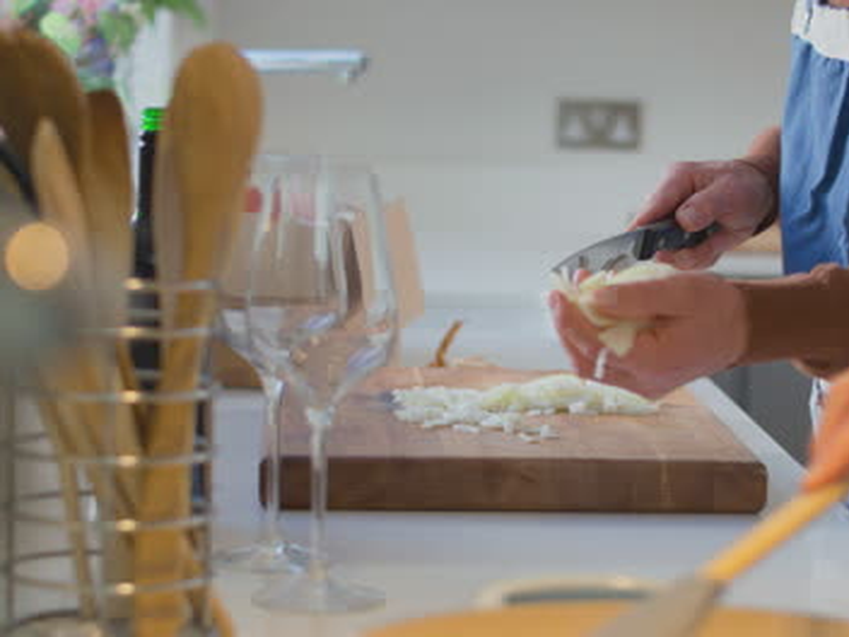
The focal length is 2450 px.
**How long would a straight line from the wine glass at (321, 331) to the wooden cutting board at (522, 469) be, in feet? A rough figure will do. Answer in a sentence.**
The direct distance between the wine glass at (321, 331) and the wooden cutting board at (522, 469) works out to 1 foot.

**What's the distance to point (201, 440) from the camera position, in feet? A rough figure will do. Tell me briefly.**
The camera is separated from point (201, 440) by 4 feet.

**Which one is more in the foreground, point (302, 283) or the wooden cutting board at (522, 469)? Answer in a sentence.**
In this photo, of point (302, 283) and the wooden cutting board at (522, 469), the one closer to the camera is point (302, 283).

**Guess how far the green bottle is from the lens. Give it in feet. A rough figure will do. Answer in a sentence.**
The green bottle lies at roughly 5 feet from the camera.

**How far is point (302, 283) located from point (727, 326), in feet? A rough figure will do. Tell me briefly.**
The distance from point (302, 283) to point (727, 326) is 1 foot.

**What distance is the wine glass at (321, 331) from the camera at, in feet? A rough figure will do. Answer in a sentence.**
The estimated depth of the wine glass at (321, 331) from the camera is 5 feet.

